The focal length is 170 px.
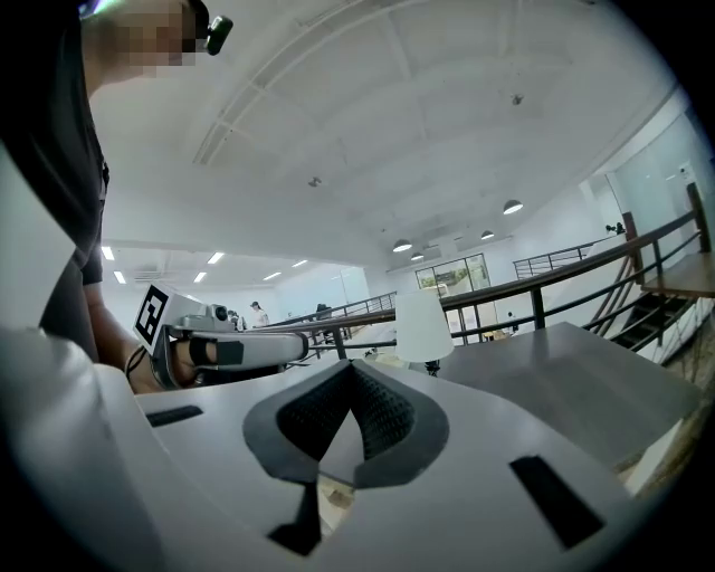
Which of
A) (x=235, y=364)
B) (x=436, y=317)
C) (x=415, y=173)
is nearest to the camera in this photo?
(x=235, y=364)

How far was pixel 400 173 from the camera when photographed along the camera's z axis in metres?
3.294

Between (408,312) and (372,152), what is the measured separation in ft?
10.875

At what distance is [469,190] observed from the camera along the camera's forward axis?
398.3 centimetres

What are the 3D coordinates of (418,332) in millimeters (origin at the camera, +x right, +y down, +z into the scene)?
(163, 132, 417)

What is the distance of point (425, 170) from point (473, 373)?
13.602ft

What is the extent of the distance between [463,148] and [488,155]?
820 millimetres

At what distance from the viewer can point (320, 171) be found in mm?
2693

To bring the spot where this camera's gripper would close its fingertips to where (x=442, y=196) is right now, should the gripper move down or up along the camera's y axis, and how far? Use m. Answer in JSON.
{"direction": "up", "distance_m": 2.511}

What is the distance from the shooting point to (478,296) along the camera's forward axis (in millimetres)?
875

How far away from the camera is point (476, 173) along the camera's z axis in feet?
10.945

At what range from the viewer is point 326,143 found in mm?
2225

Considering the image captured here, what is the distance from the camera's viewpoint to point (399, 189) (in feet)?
12.346

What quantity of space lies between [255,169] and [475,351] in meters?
3.415

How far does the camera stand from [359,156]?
8.799ft

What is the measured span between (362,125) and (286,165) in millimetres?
1386

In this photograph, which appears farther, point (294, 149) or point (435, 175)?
point (435, 175)

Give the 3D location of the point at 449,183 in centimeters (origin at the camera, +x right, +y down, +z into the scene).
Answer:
(246.7, -258.6, 375.9)

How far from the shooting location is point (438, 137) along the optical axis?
245.8cm

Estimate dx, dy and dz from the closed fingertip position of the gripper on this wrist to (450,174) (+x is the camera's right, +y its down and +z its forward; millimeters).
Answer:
(2340, -2690, 3331)

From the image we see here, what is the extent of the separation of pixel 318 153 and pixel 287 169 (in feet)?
1.909

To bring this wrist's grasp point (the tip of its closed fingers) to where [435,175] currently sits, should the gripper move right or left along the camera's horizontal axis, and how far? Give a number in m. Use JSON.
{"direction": "right", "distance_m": 1.925}

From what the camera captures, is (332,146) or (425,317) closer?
(425,317)

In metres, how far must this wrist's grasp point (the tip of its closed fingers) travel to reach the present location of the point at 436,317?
0.384

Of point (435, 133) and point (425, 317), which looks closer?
point (425, 317)

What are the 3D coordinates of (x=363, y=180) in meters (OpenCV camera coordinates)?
(0.162, -2.139, 3.252)

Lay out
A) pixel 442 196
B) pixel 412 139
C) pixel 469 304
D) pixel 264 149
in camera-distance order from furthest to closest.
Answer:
pixel 442 196 > pixel 412 139 > pixel 264 149 > pixel 469 304
